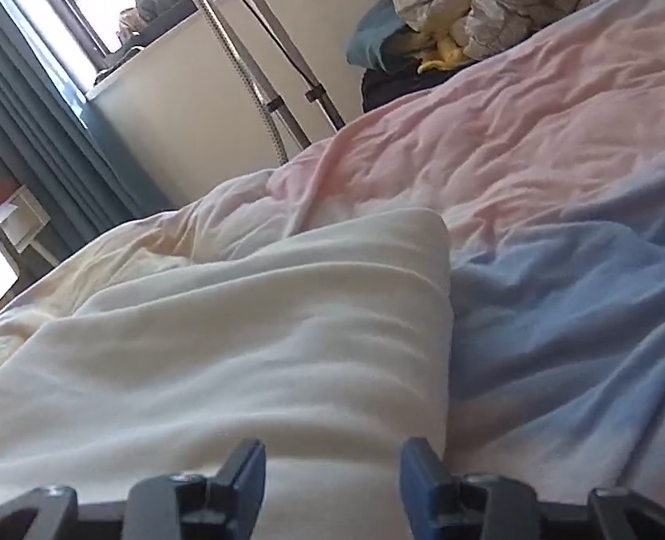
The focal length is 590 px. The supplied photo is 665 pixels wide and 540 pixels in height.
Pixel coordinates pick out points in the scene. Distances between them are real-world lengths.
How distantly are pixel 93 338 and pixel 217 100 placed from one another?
1502 millimetres

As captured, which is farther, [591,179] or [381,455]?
[591,179]

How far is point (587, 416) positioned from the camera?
20.4 cm

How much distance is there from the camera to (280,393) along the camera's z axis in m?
0.228

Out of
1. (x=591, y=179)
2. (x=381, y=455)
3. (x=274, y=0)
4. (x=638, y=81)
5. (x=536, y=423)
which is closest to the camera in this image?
(x=381, y=455)

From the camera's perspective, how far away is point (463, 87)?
1.694ft

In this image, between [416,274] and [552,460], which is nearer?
[552,460]

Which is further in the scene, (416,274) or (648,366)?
(416,274)

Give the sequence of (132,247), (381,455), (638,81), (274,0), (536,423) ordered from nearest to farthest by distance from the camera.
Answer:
(381,455), (536,423), (638,81), (132,247), (274,0)

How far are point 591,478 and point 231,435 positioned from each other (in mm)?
131

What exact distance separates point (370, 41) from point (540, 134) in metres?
1.036

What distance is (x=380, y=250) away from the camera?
0.289m

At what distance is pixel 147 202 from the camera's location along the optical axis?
1.835 metres

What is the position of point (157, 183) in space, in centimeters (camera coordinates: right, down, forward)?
(-56.6, -28.8, 187.4)

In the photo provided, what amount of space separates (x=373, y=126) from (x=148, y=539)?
51.2cm

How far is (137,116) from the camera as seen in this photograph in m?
1.759

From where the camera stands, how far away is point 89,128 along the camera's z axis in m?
1.705

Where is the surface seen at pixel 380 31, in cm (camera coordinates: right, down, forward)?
(11.2, -56.4, 132.8)

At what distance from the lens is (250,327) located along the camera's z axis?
277 mm

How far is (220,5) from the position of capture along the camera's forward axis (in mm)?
1561

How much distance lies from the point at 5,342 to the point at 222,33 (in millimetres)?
933

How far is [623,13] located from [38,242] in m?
1.797

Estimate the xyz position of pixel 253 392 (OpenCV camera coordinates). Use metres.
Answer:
(-0.032, 0.049, 0.235)
